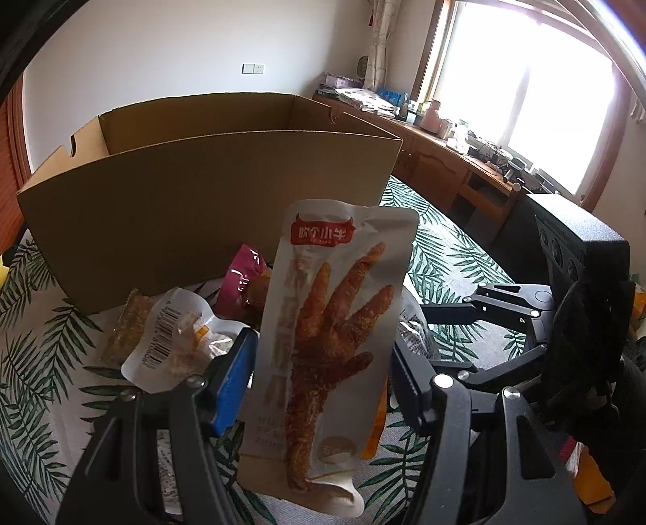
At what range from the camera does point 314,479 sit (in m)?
0.082

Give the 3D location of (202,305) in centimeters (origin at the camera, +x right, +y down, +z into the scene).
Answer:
(-7.1, 2.2, 13.5)

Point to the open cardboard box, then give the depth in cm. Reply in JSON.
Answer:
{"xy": [210, 194], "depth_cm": 14.1}

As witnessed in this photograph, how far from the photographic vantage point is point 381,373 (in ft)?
0.320

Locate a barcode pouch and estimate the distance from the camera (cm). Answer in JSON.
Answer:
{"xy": [170, 335], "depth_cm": 12.0}

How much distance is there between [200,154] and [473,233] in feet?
5.301

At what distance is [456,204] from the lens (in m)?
1.185

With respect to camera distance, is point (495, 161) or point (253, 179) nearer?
point (253, 179)

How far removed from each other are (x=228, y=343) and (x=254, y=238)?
0.092 metres

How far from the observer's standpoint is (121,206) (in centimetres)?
10.8

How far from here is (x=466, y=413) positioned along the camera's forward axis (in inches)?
2.21

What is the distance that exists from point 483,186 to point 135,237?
4.529 ft

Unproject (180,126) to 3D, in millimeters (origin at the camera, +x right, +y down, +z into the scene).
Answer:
(-195, -196, 262)

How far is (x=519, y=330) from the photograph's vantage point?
0.138 m

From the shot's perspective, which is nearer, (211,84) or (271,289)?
(271,289)

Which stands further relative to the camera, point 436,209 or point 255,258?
point 436,209

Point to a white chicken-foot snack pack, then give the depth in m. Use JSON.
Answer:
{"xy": [331, 335], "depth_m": 0.105}

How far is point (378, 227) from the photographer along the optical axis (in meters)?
0.111

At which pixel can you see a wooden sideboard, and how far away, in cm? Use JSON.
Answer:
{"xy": [444, 162], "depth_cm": 111.7}

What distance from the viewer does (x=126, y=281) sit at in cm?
14.5

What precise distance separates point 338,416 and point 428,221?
0.337 meters
